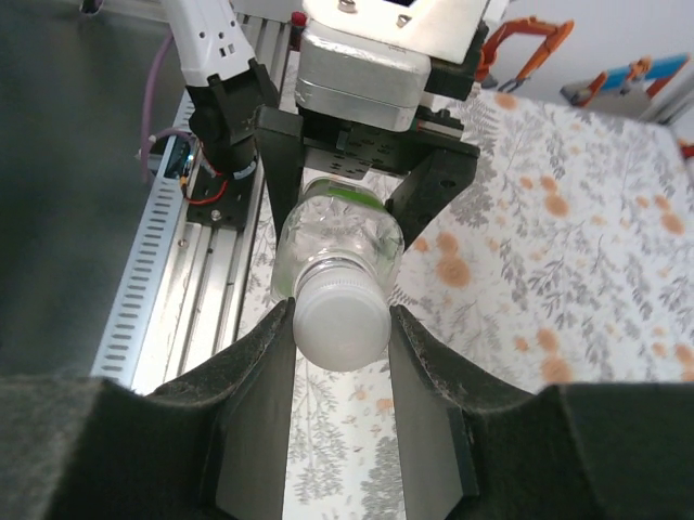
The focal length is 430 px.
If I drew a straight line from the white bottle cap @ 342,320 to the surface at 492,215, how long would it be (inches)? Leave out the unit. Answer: 20.5
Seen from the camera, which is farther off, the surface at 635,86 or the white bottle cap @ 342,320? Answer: surface at 635,86
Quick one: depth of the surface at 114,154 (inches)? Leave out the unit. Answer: 21.2
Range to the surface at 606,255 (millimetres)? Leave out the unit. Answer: 614
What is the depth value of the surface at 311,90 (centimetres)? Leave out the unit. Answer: 14.0
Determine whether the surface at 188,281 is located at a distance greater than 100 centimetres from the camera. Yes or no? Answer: no
